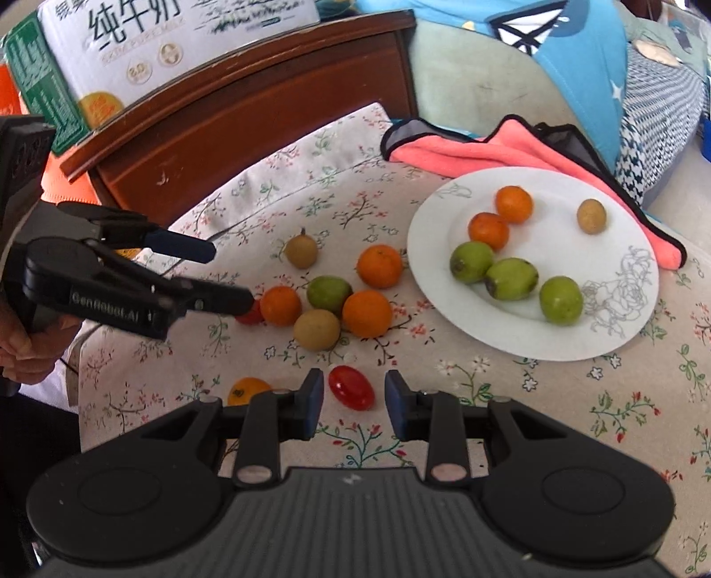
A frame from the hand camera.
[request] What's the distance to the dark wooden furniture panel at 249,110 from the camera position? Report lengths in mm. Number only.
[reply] 335
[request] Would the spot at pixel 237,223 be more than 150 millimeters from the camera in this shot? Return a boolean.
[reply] True
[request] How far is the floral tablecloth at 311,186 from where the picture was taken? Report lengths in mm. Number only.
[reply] 375
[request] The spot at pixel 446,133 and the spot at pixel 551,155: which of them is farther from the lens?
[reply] spot at pixel 446,133
